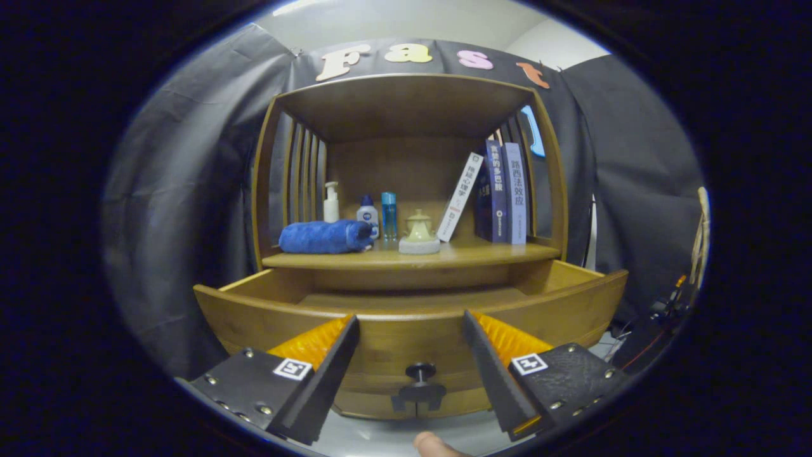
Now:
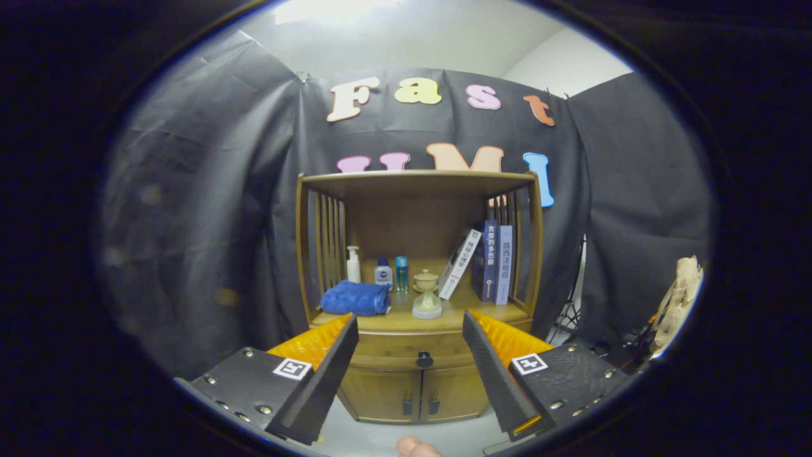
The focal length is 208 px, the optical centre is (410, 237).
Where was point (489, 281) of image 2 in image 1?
[499, 213]
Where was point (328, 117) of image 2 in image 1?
[317, 77]
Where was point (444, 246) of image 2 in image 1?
[440, 188]
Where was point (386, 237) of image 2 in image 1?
[372, 179]
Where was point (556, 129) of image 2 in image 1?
[552, 92]
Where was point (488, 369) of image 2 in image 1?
on the gripper
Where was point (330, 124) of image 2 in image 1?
[318, 83]
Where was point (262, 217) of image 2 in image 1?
[240, 169]
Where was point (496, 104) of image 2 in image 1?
[488, 65]
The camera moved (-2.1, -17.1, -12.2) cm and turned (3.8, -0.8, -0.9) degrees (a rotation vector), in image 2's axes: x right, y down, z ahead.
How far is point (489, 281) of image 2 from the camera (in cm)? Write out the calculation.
In image 1: (499, 213)
Lens distortion: too large to triangulate
Estimated depth ≈ 54.7 cm
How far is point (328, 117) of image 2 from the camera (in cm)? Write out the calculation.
In image 1: (317, 77)
Lens distortion: too large to triangulate
Estimated depth ≈ 82.1 cm
